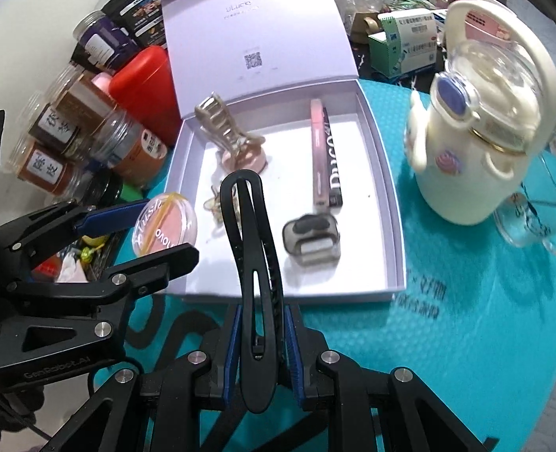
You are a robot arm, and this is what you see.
> How much larger is the depth of the black hair clip at pixel (253, 253) than that of pixel (190, 368) in inches?
About 1.9 inches
> Is it the case that pixel (206, 190) is closer to the camera than pixel (77, 205)?
Nope
> Relative to the camera, is pixel (405, 339) nearer than pixel (77, 139)?
Yep
> what is distance between the black hair clip at pixel (253, 253) and the earbud case at pixel (312, 241)
Measure in inches.
About 3.5 inches
> Say which is more distant from the camera: the earbud case at pixel (312, 241) or pixel (57, 302).
The earbud case at pixel (312, 241)
